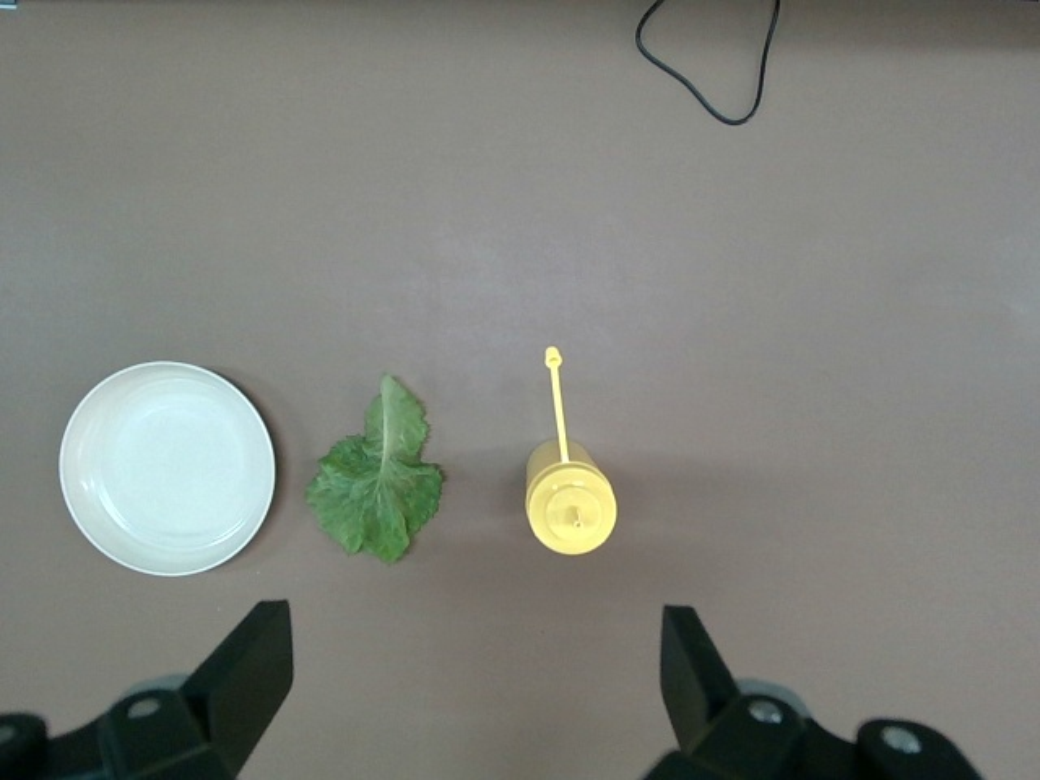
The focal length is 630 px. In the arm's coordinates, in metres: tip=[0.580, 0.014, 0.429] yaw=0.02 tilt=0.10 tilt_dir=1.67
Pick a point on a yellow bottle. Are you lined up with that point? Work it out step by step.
Yellow bottle: at (572, 507)
Going straight down, the gripper lands at: (512, 448)
Gap right in the picture ~ 0.043 m
Gap up in the picture ~ -0.023 m
Picture right, in the arm's axes = (cos(yaw), sin(yaw)) = (cos(0.02), sin(0.02)) = (1.000, 0.020)
Picture up, in the arm's axes = (-sin(yaw), cos(yaw)) = (-0.020, 1.000)
Move = gap right * picture right + gap up * picture up = 0.043 * (1.000, 0.020) + (-0.023) * (-0.020, 1.000) = (0.043, -0.022) m
Target = tip + move = (0.580, 0.014) + (0.043, -0.022) = (0.623, -0.008) m
Distance to move = sqrt(0.043**2 + (-0.022)**2) = 0.048 m
Lined up (within 0.02 m)? 0.048 >= 0.02, so no
